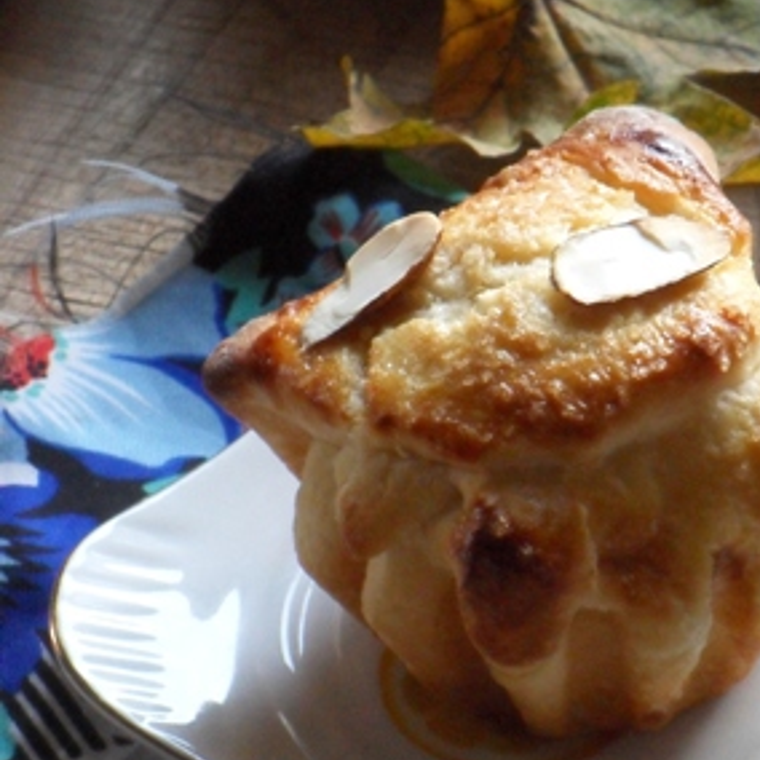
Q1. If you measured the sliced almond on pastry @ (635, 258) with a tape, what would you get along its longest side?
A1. 2.2 centimeters

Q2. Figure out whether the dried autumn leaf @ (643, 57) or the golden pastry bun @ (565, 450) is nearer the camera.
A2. the golden pastry bun

